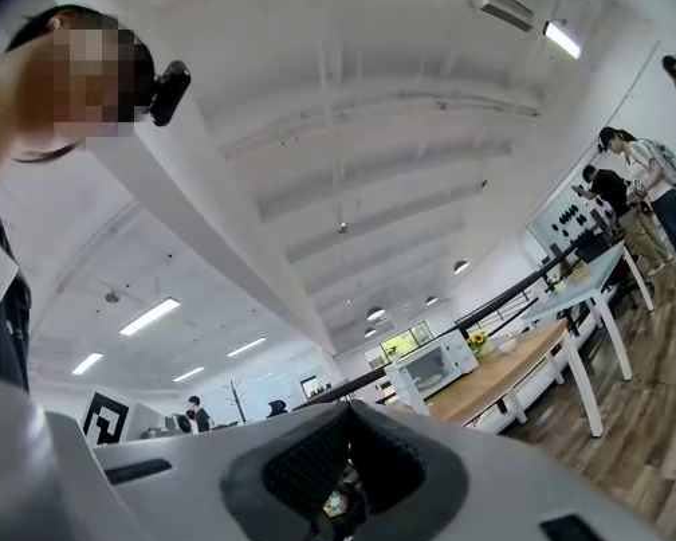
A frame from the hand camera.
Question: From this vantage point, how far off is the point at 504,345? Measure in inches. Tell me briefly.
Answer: The point at 504,345 is at a depth of 31.7 inches.

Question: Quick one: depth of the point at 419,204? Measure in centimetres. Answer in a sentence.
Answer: The point at 419,204 has a depth from the camera of 449.1 centimetres.

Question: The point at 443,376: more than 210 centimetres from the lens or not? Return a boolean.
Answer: False

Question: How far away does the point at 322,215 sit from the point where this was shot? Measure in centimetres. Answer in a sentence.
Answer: The point at 322,215 appears at a camera distance of 364.4 centimetres.

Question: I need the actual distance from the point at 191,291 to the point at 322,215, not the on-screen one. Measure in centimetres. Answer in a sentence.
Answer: From the point at 191,291 to the point at 322,215 it is 288.9 centimetres.

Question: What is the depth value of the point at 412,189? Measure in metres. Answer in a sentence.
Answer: The z-distance from the camera to the point at 412,189 is 4.012 metres.

